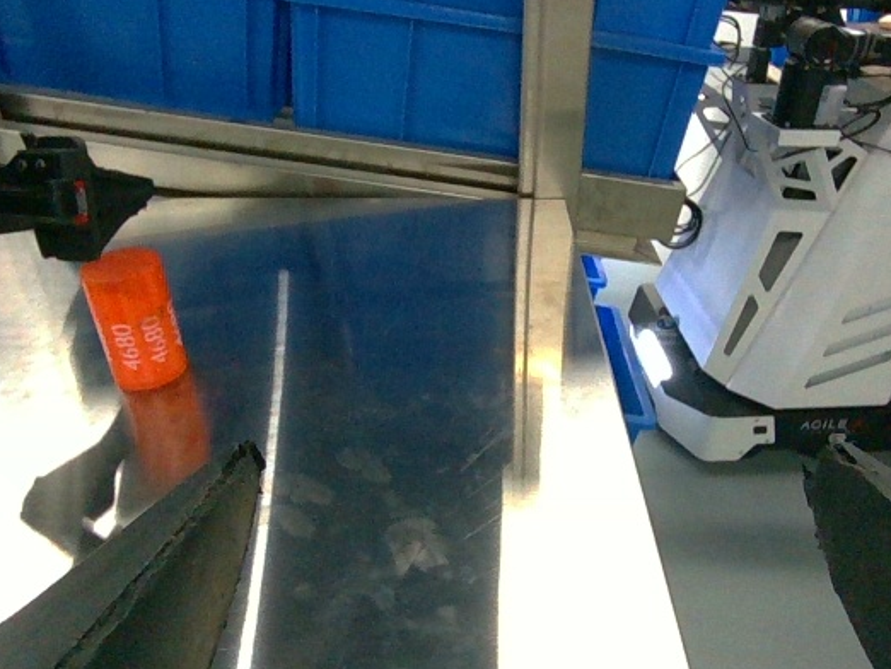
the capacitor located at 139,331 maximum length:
9.5 cm
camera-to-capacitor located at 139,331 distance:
42.8 cm
